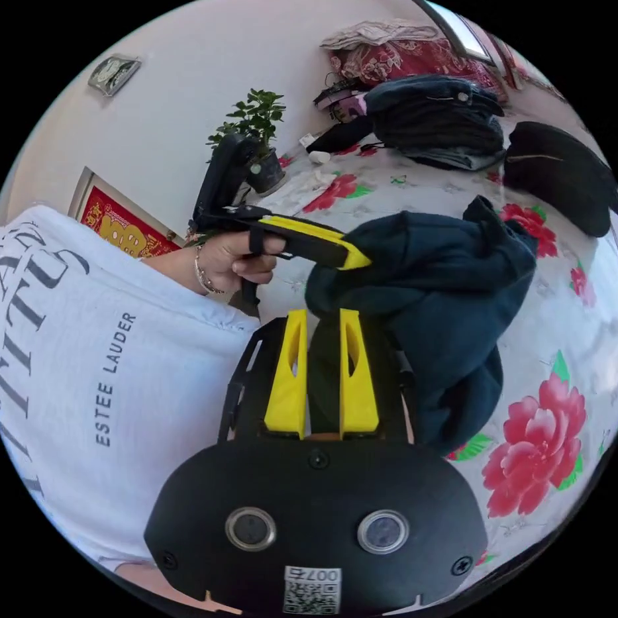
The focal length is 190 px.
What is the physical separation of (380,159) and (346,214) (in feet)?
1.095

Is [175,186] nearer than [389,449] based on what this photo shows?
No

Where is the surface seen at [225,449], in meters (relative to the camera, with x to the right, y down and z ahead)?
(-0.026, 0.043, 0.044)

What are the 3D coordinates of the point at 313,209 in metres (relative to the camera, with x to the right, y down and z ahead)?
(0.014, -0.324, 0.560)

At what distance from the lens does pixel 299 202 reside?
2.004ft

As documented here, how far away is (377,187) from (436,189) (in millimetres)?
170

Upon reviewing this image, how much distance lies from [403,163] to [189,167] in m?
1.217

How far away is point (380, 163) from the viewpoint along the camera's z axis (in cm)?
51.4

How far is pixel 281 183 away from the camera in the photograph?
80.4cm

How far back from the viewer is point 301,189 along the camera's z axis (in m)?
0.648

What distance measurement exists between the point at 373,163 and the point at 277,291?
0.583 meters

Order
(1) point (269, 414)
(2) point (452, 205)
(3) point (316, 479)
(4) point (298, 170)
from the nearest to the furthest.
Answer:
1. (3) point (316, 479)
2. (1) point (269, 414)
3. (2) point (452, 205)
4. (4) point (298, 170)

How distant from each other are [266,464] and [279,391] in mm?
31

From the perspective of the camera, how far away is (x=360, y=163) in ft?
1.883

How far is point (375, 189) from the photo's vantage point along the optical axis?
0.458m

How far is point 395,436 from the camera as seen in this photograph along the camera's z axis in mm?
51

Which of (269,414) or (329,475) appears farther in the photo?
(269,414)

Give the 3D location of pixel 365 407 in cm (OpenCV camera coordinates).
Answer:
(2.1, 3.7, 6.2)

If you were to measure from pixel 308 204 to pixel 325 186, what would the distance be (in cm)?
9.7

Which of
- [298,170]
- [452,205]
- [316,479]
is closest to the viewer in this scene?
[316,479]

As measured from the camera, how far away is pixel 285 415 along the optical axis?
6.1cm

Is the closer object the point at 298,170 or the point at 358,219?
the point at 358,219

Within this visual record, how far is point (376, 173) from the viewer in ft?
1.620
